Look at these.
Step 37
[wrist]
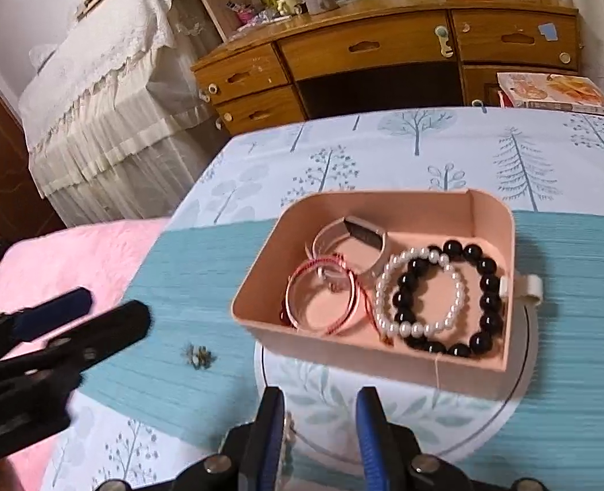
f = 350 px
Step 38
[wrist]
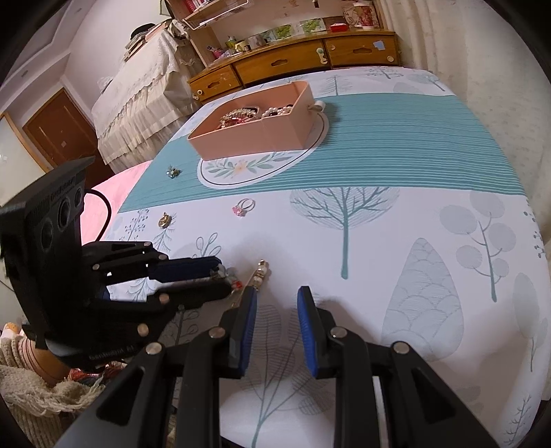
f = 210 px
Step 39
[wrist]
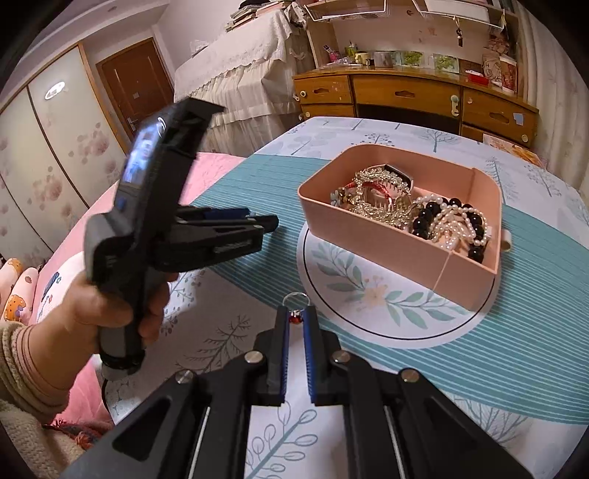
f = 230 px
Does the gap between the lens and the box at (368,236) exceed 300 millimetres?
no
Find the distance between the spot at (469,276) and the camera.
I'd say 115 millimetres.
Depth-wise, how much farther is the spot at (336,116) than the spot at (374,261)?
799 millimetres farther.
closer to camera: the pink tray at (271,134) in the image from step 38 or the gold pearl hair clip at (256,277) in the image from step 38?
Pretty sure it's the gold pearl hair clip.
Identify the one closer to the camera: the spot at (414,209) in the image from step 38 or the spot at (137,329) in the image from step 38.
Pretty sure it's the spot at (137,329) in the image from step 38.
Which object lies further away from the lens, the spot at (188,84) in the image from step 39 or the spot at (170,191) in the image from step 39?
The spot at (188,84) in the image from step 39.
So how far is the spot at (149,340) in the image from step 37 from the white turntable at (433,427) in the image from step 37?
About 271 millimetres, straight-line.
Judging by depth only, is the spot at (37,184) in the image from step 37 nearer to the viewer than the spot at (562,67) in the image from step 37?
no
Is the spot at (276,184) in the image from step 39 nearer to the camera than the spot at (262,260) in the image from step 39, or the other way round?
Closer: the spot at (262,260) in the image from step 39
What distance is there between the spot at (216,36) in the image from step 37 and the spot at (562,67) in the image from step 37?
I'd say 1211 millimetres.
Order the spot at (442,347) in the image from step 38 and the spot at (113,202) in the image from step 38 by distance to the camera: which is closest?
the spot at (442,347) in the image from step 38
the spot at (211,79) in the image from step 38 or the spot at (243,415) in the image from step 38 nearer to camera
The spot at (243,415) in the image from step 38, by the look of it.
